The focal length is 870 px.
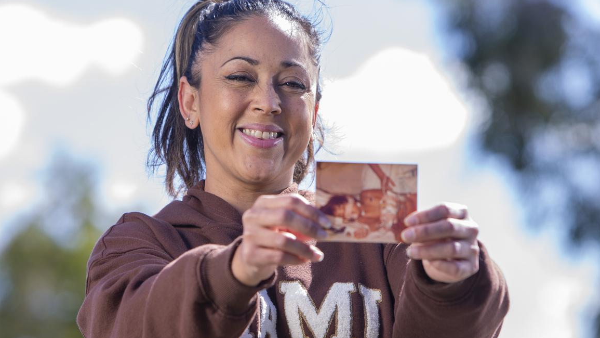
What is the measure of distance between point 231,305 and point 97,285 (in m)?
0.85

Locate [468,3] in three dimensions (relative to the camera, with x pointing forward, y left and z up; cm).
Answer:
(937, -181, 177)

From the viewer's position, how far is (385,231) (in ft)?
8.87

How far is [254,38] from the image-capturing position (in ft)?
12.1

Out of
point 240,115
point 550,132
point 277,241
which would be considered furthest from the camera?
point 550,132

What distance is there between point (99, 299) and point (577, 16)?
7.46m

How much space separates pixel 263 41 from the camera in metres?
3.68

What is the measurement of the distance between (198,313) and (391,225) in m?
0.65

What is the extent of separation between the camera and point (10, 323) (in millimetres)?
34804

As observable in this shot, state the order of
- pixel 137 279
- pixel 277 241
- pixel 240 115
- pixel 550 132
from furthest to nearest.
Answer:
pixel 550 132 → pixel 240 115 → pixel 137 279 → pixel 277 241

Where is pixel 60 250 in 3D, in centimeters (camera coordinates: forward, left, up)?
(3714, 1024, -349)

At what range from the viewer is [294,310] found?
3362 mm

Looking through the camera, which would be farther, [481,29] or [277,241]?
[481,29]

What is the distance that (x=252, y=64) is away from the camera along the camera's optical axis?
364 centimetres

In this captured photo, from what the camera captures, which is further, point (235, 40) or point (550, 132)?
point (550, 132)

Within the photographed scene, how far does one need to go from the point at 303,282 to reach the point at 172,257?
524 mm

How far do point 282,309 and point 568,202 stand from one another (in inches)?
247

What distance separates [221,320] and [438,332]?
0.77 m

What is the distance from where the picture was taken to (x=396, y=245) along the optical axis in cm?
354

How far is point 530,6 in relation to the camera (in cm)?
917

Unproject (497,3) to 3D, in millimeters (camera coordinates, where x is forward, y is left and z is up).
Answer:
(9408, -2127, 1777)

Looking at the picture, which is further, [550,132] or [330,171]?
[550,132]

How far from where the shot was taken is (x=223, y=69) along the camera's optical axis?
12.2ft
